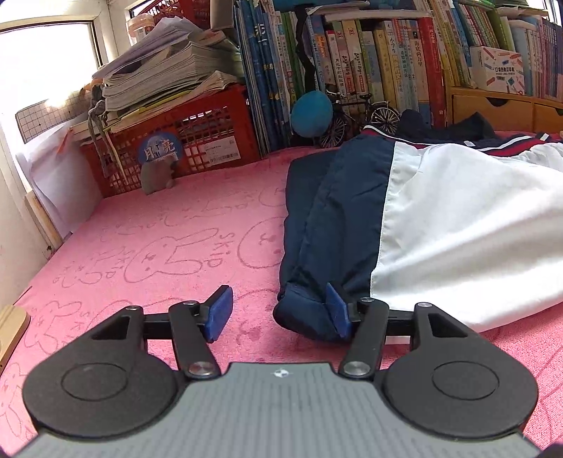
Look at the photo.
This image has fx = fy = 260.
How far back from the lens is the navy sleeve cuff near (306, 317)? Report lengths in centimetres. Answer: I'd estimate 13.1 centimetres.
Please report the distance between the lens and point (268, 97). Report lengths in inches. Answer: The camera is 15.4 inches from point (268, 97).
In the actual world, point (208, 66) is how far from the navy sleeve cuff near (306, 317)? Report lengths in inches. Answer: I'd say 14.8 inches.
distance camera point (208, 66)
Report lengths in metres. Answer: I'd estimate 0.336 metres.
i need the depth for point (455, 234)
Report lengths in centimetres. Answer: Looks like 15.2 centimetres.
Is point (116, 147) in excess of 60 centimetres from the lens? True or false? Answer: False.
